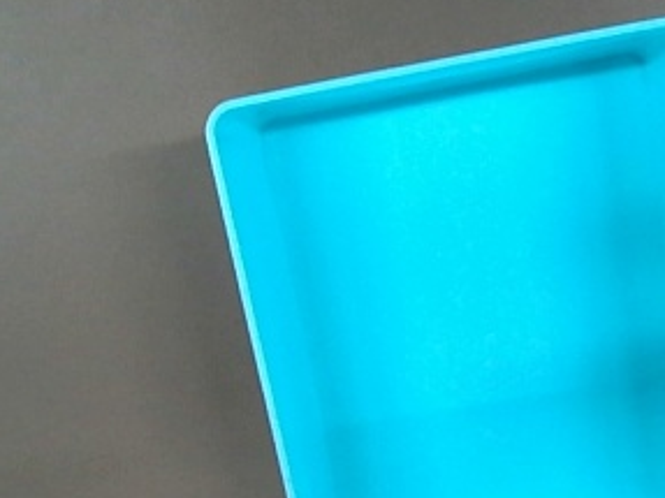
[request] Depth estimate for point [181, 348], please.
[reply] About 18.5 in from the camera.
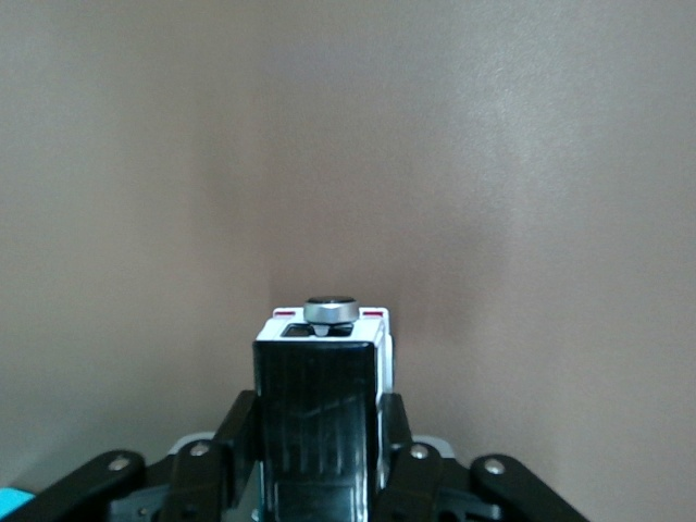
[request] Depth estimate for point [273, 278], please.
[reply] About 7.7 in from the camera.
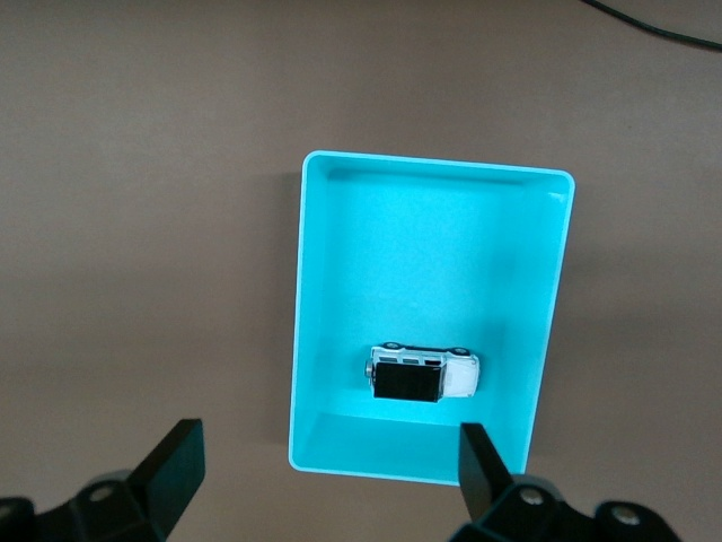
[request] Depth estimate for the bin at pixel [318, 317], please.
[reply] About 17.5 in from the camera.
